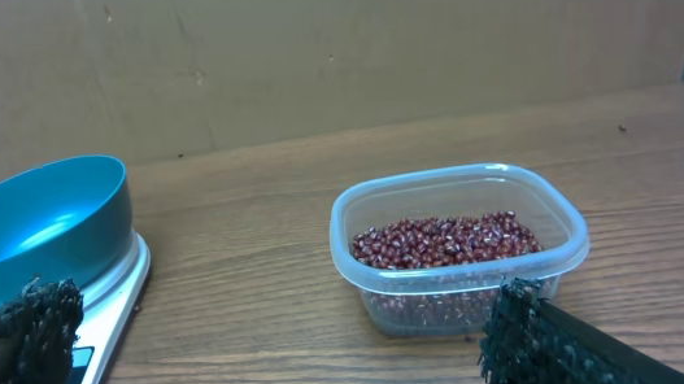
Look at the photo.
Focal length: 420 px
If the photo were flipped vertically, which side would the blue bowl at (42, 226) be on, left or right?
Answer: left
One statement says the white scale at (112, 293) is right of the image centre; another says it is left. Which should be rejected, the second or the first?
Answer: the first
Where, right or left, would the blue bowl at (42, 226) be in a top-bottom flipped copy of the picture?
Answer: left
